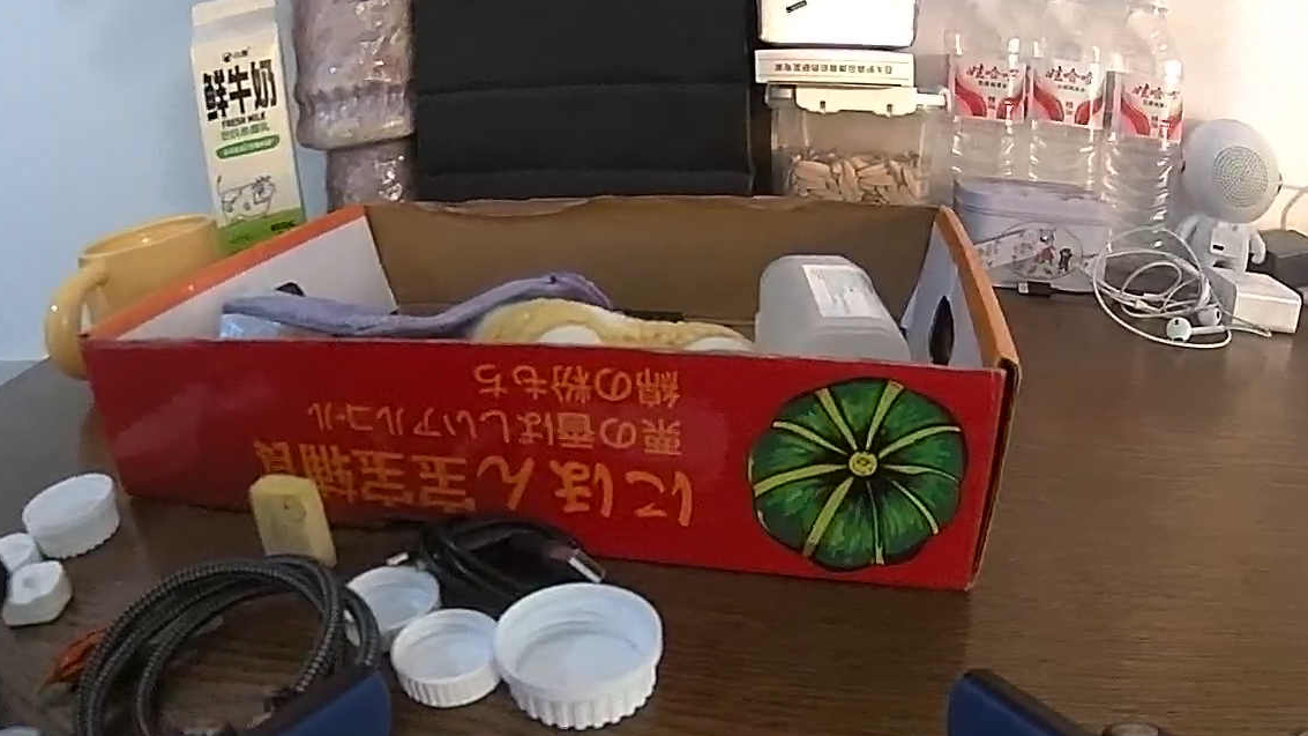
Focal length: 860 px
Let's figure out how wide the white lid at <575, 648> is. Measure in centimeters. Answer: Around 4.1 cm across.
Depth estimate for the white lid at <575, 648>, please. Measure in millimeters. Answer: About 207 mm from the camera.
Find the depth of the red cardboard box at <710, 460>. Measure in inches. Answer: Approximately 9.4 in.
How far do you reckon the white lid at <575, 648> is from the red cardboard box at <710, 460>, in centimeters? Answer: Roughly 6.6 cm.
